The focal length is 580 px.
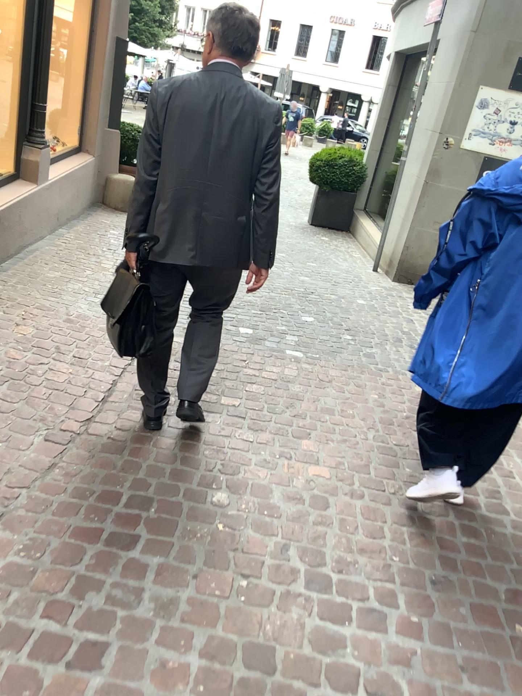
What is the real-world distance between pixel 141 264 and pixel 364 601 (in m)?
1.42

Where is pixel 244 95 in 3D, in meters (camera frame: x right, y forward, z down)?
(-0.05, 2.04, -0.87)

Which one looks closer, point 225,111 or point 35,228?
point 225,111

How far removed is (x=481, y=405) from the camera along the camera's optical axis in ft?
6.07

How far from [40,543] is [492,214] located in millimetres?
1760

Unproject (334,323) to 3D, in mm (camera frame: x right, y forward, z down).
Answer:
(561, 4352, -128)

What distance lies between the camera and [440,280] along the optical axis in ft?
6.86

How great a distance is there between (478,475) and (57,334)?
2276 mm

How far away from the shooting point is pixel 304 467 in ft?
8.00

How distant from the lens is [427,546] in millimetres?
2068

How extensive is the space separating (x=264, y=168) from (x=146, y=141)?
0.43 m

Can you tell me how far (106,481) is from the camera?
2.12 metres

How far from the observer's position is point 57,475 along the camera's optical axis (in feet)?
6.86

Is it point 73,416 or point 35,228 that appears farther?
point 35,228

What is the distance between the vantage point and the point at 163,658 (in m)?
1.46

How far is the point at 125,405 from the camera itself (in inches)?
106

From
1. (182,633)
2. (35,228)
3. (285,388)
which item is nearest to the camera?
(182,633)

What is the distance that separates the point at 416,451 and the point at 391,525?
1.88 feet

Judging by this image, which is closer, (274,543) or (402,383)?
(274,543)

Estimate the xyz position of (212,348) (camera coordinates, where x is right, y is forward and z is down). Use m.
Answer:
(-0.20, 2.38, 0.03)

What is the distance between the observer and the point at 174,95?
6.56 ft

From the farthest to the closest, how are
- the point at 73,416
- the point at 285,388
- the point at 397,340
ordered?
the point at 397,340 > the point at 285,388 > the point at 73,416

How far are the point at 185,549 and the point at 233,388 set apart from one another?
1.32 meters
